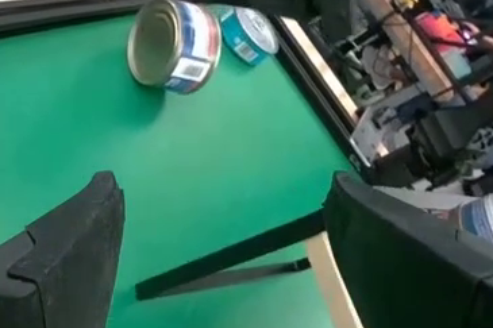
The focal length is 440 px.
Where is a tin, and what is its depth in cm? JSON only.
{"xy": [173, 43], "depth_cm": 38.0}
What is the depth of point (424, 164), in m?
0.622
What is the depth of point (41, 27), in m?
0.359
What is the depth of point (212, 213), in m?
0.395
